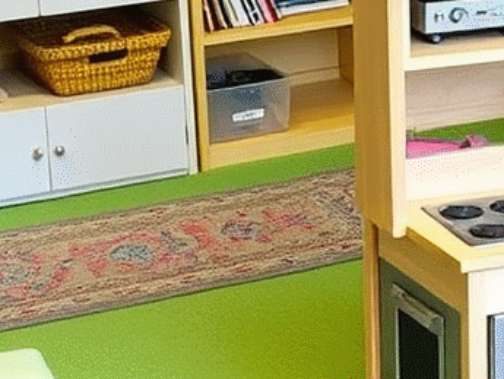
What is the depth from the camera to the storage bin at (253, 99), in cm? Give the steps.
Edges: (235, 56), (235, 140)
Actual size across the view ≈ 24.8 cm
Apparent size = 140 - 56 = 84 px
Focal length ≈ 1910 px
Distance = focal length * actual size / apparent size = 1910 * 24.8 / 84 = 563.9 cm
